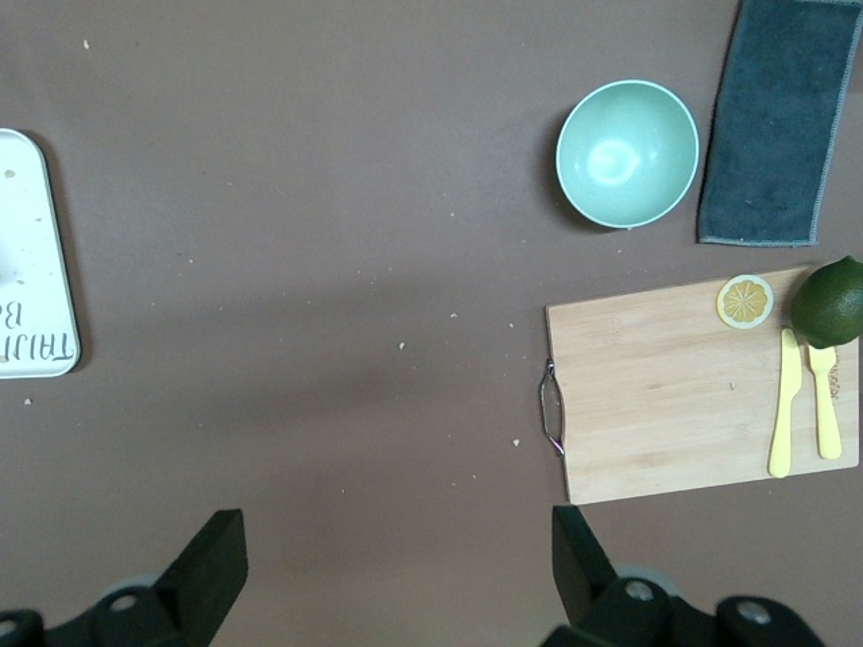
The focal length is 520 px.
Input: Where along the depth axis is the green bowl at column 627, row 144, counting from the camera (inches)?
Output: around 20.6 in
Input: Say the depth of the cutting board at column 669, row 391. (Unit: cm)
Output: around 57.4 cm
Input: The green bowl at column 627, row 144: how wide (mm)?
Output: around 130 mm
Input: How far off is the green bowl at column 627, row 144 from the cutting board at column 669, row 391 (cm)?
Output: around 26.8 cm
